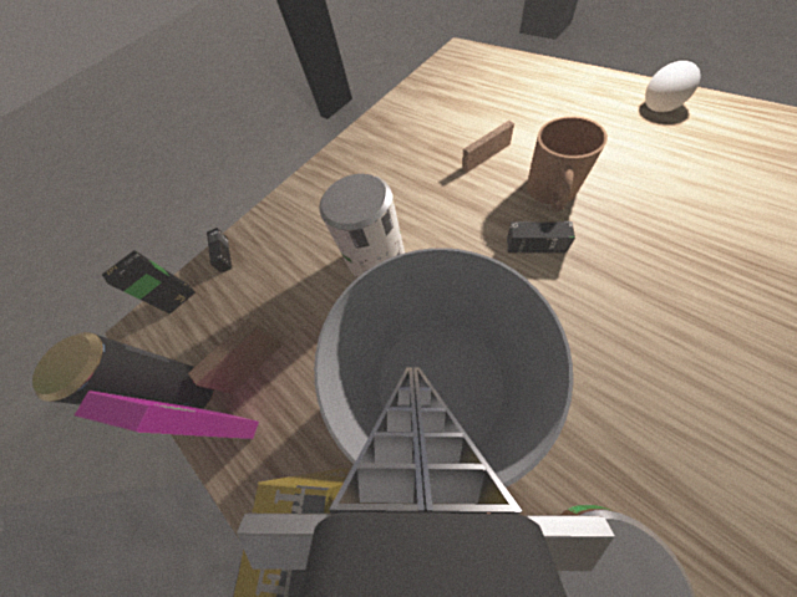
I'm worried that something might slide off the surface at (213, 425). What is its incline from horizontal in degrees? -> 90
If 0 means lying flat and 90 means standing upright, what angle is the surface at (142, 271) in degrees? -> 90
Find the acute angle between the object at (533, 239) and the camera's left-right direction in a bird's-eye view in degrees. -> 7
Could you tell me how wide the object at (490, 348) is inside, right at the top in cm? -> 16.8
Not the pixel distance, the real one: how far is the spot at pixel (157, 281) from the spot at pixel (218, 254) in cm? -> 7.5
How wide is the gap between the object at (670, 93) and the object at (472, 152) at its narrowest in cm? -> 19.1
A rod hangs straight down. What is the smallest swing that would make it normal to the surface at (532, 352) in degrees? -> 80
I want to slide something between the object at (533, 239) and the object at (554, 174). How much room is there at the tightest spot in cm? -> 1.5
